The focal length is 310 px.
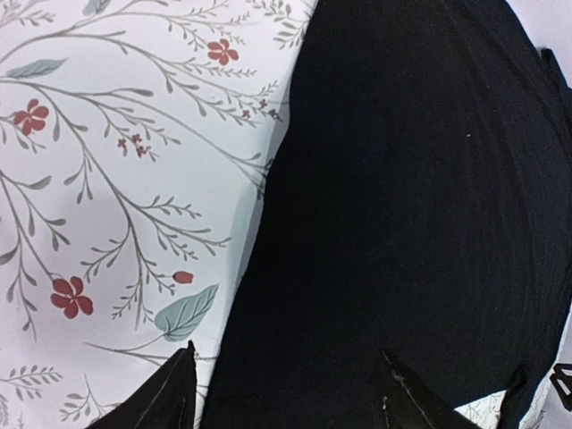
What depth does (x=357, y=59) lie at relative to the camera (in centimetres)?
15.8

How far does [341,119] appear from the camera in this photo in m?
0.152

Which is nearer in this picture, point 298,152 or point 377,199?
point 298,152

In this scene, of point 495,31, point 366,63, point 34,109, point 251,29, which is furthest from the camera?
point 495,31

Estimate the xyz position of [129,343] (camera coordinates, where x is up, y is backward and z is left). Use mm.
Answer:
(-56, -109, 65)

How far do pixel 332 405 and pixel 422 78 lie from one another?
21.9 cm

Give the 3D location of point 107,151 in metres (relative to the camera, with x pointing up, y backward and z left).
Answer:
(0.024, -0.107, 0.071)

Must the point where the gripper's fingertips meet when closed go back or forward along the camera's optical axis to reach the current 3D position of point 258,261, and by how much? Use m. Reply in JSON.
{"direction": "forward", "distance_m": 0.039}

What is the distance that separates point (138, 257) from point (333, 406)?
0.447 feet

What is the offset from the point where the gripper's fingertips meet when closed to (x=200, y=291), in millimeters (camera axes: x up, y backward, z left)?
(17, -30, 36)

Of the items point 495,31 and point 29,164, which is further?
point 495,31

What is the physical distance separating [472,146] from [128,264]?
24.6 centimetres

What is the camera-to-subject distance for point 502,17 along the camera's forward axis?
27.5 cm

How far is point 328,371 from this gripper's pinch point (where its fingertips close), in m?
0.071

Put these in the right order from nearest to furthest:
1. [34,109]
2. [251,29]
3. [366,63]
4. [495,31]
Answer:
[34,109], [251,29], [366,63], [495,31]

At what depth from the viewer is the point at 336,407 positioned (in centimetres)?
15.3

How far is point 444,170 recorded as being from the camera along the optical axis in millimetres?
190

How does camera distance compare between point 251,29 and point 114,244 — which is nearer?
point 114,244

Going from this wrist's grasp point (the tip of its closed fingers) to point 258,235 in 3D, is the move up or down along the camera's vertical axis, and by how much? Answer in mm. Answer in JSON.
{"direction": "up", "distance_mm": 41}

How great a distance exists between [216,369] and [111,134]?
0.112 meters

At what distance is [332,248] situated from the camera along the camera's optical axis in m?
0.149

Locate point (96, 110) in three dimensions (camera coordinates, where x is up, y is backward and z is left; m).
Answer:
(0.041, -0.104, 0.077)

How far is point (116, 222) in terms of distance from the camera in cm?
10.9

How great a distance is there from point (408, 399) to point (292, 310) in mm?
83

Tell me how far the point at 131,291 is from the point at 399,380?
0.103m

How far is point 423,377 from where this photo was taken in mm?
187

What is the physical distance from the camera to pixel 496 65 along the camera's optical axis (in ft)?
0.799
